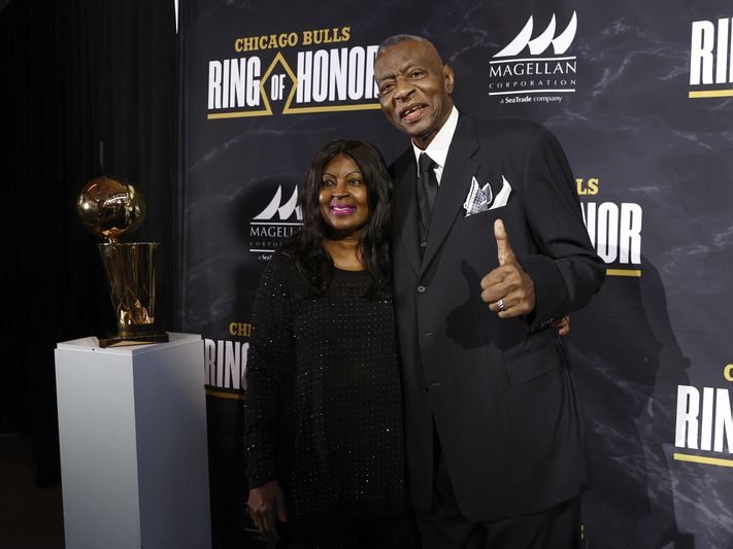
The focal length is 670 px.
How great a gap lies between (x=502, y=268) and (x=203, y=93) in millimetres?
2184

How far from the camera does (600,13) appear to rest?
2365 millimetres

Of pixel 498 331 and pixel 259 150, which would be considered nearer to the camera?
pixel 498 331

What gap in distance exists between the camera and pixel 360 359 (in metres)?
1.64

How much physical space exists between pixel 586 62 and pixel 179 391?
1.85m

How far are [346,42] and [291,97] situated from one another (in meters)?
0.33

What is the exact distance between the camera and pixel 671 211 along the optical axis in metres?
2.30

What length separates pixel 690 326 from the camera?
2284 millimetres

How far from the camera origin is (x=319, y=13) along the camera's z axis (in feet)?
9.15

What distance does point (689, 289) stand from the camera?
2290 mm

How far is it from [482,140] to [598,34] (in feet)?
3.63

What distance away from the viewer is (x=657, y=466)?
2.35 m

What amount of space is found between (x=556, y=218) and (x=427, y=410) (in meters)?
0.54

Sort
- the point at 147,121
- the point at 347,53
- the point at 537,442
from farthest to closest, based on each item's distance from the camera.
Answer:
the point at 147,121
the point at 347,53
the point at 537,442

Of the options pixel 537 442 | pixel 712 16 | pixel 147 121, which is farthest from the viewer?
pixel 147 121

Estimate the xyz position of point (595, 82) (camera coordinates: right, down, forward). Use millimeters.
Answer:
(820, -687, 2379)

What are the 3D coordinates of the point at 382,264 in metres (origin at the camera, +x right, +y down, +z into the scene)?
(0.04, -0.03, 1.67)

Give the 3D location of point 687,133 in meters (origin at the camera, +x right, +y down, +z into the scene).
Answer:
(1.10, -0.49, 2.28)

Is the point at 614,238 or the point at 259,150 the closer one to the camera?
the point at 614,238

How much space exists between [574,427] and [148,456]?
4.52 feet

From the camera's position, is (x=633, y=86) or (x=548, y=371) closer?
(x=548, y=371)

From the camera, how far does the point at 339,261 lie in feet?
5.59

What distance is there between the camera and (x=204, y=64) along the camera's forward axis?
9.96 feet
